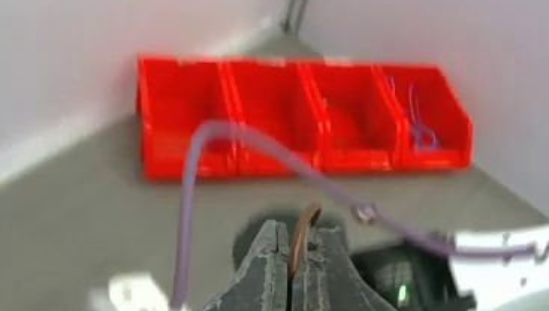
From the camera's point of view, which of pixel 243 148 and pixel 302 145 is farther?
pixel 302 145

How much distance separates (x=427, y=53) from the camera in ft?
3.45

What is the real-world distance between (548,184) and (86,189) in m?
0.70

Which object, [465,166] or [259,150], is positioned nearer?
[259,150]

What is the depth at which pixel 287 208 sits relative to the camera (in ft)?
2.91

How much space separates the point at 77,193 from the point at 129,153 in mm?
96

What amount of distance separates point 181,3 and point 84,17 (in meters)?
0.17

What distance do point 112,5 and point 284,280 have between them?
78.0cm

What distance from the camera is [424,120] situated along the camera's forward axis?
3.418 ft

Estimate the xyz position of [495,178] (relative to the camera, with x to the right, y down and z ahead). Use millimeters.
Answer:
(355, 37, 1016)

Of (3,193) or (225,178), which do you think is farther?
(225,178)

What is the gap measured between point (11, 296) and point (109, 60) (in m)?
0.33

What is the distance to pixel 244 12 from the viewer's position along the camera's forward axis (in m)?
1.07

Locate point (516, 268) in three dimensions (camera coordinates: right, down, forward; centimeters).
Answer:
(16.2, 7.5, 42.2)

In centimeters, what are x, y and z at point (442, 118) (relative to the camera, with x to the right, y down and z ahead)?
(26.9, -5.9, 101.9)

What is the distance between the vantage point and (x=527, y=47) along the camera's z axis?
36.74 inches

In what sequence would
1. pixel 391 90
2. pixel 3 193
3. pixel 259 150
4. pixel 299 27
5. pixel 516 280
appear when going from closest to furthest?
pixel 516 280
pixel 3 193
pixel 259 150
pixel 391 90
pixel 299 27

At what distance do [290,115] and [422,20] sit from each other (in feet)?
0.88

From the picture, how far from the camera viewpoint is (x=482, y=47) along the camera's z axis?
0.98m

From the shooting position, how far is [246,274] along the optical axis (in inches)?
4.09

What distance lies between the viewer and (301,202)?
2.942 ft

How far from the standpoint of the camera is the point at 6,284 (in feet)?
2.40

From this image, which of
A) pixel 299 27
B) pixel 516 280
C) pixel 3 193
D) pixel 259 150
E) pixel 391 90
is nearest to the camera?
pixel 516 280
